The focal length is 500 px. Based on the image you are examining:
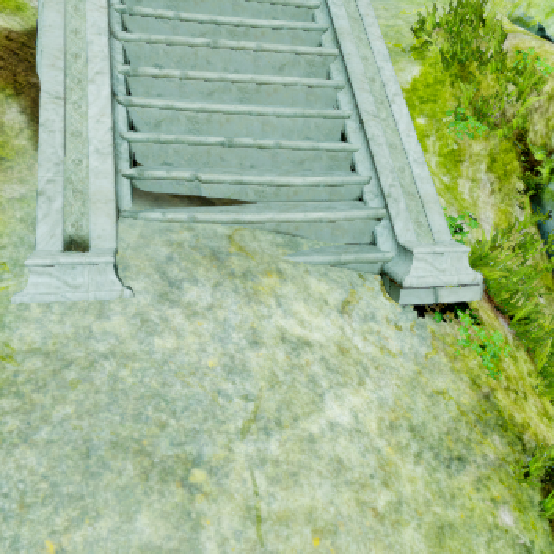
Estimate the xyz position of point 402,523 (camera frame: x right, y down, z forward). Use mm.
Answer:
(730, 1441, 2677)

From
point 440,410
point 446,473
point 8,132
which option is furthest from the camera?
point 8,132

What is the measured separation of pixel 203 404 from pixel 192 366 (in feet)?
0.90

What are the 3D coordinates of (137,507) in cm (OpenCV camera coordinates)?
(-67, 113, 242)

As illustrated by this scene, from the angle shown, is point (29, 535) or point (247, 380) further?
point (247, 380)

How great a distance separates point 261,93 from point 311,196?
123 centimetres

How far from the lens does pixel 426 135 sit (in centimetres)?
584

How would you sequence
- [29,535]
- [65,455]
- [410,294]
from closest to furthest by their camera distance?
[29,535] → [65,455] → [410,294]

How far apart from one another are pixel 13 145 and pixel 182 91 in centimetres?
150

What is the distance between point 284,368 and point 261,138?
7.54 feet

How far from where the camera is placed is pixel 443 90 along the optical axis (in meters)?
6.21

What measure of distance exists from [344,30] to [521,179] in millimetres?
2494

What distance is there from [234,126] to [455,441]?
11.0 feet

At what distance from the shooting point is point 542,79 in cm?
592

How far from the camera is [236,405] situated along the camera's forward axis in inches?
116

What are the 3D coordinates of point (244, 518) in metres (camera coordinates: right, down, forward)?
(-0.17, 1.25, 2.48)

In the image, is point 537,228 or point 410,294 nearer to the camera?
point 410,294

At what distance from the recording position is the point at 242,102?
511 centimetres

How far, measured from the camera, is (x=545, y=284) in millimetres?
5345

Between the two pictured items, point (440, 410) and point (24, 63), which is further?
point (24, 63)

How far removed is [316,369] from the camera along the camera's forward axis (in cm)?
330

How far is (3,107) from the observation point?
4451 millimetres

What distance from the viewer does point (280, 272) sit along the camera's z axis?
12.7 ft
